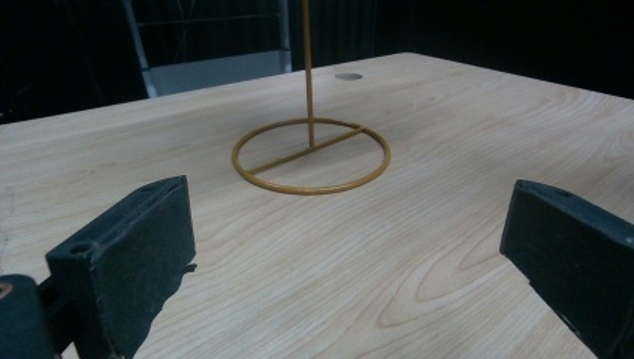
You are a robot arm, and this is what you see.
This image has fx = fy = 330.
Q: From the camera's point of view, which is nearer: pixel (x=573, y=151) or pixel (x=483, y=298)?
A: Pixel (x=483, y=298)
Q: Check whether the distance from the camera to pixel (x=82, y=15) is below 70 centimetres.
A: Nope
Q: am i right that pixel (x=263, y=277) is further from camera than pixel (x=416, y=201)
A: Nope
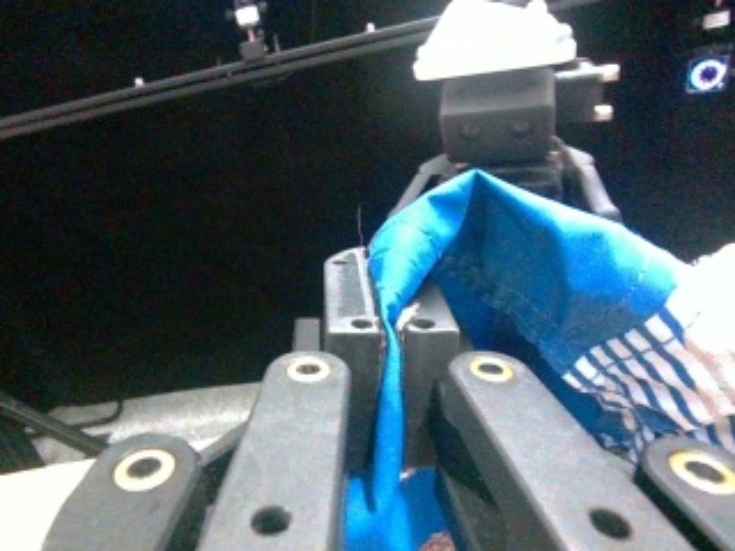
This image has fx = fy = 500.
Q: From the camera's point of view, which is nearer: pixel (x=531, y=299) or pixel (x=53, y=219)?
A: Pixel (x=531, y=299)
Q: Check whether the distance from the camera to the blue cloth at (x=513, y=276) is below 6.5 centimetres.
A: Nope
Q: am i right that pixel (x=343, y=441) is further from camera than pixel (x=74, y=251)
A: Nope
